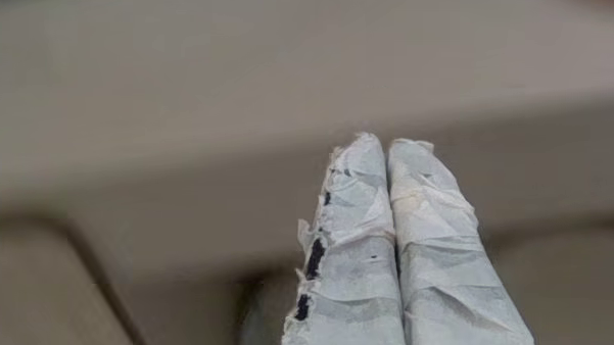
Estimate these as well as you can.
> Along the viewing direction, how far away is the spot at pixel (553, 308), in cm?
I'd say 73.3 centimetres.
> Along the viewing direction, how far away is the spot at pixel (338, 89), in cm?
I'd say 38.8 centimetres.
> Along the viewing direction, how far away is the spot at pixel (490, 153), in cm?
I'd say 36.6 centimetres.
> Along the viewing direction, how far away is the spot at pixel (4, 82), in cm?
I'd say 46.6 centimetres.
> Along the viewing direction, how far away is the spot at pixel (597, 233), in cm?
I'd say 77.0 centimetres.
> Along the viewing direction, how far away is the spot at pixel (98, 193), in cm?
I'd say 37.9 centimetres.
